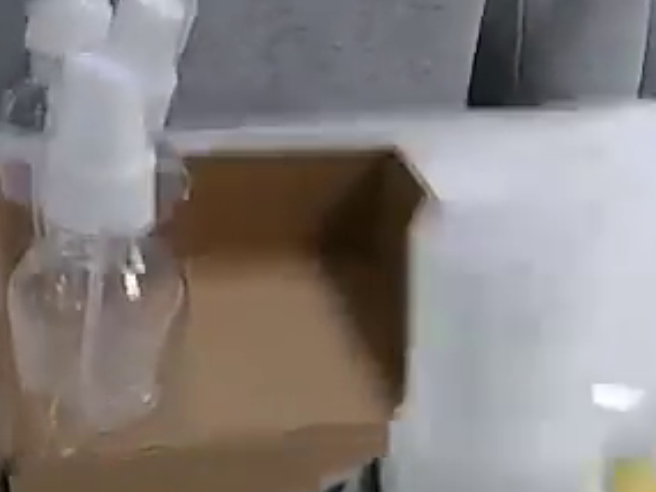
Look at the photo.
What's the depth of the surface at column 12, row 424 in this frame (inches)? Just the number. 11.1
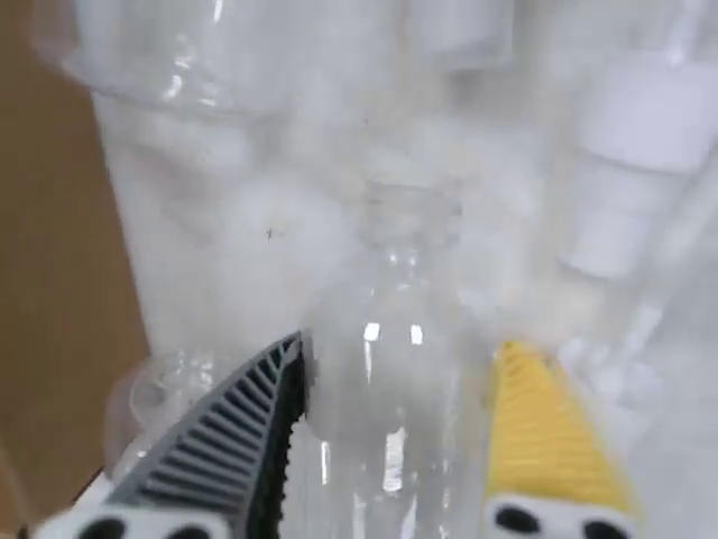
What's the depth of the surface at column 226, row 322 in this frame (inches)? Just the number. 5.9
